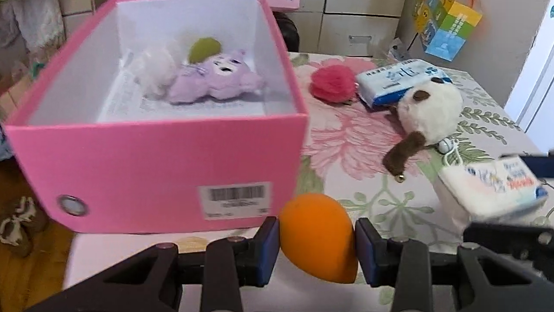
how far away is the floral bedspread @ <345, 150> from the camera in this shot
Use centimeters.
34.1 cm
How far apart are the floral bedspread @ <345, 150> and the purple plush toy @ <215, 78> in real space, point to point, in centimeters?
16.5 cm
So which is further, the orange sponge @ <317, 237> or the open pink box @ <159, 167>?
The open pink box
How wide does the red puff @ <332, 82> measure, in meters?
0.053 m
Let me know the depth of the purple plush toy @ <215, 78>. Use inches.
13.6 in
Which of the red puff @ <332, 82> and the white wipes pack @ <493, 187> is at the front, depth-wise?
The white wipes pack
